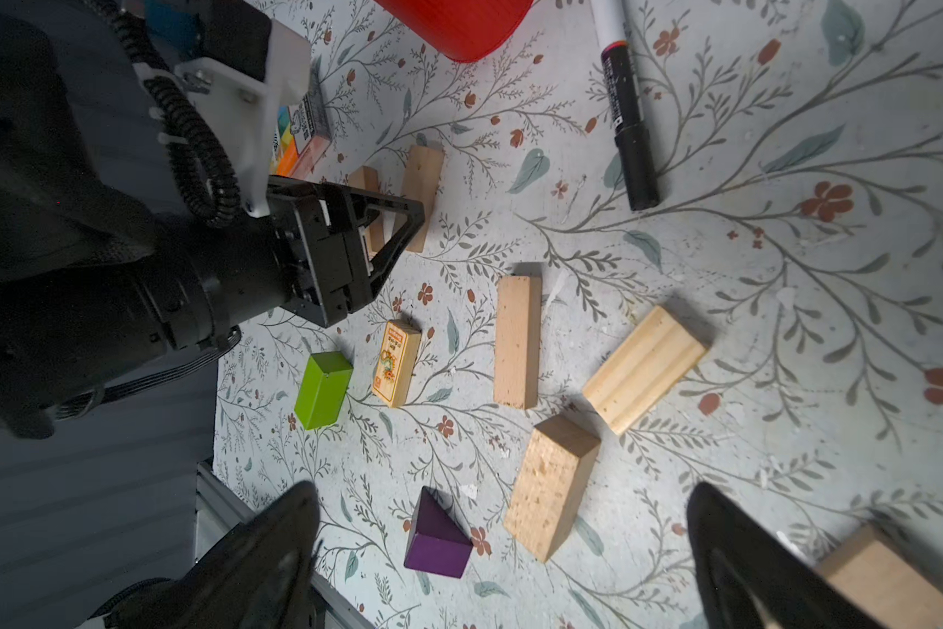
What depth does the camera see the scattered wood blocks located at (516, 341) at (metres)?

0.224

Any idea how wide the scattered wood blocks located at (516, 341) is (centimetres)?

2.8

